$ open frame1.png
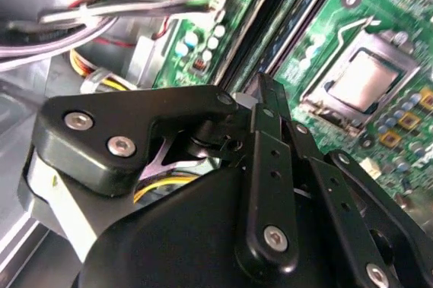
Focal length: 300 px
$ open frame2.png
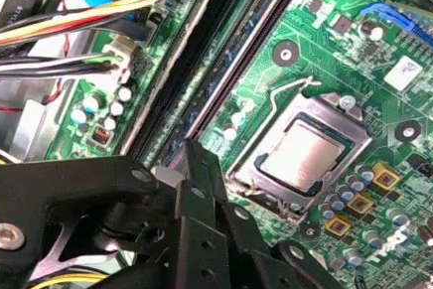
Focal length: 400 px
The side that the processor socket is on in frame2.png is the right.
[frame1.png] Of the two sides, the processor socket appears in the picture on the right.
